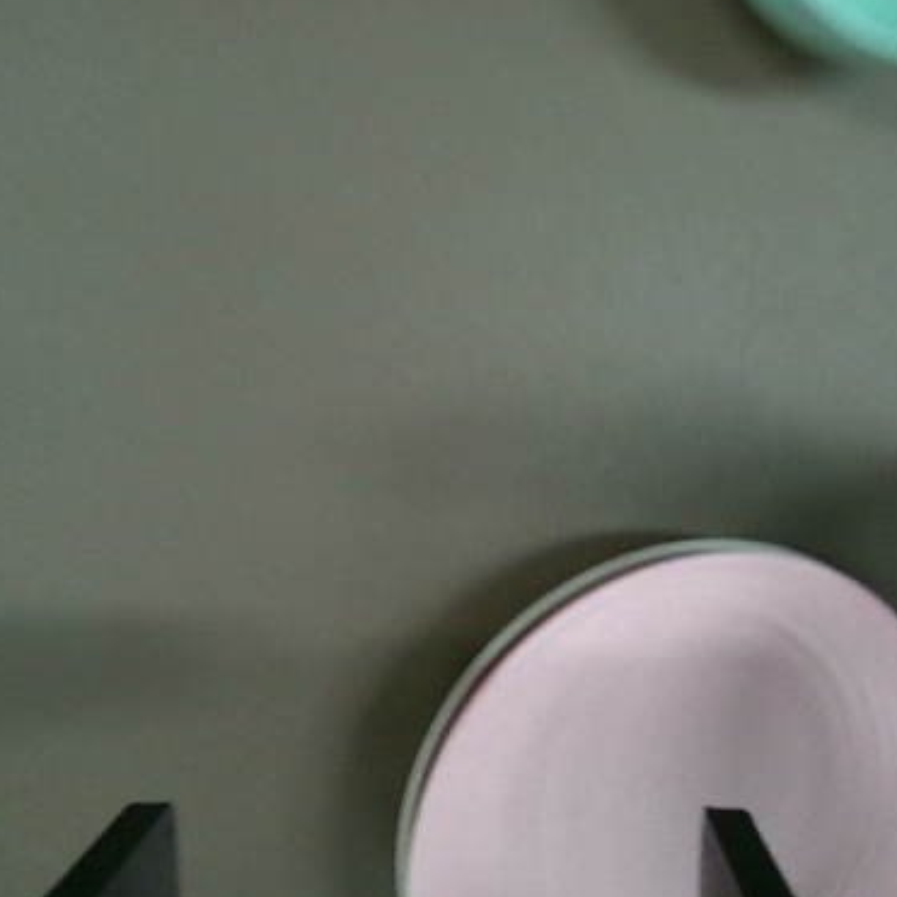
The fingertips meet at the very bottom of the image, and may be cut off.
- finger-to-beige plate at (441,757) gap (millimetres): 107
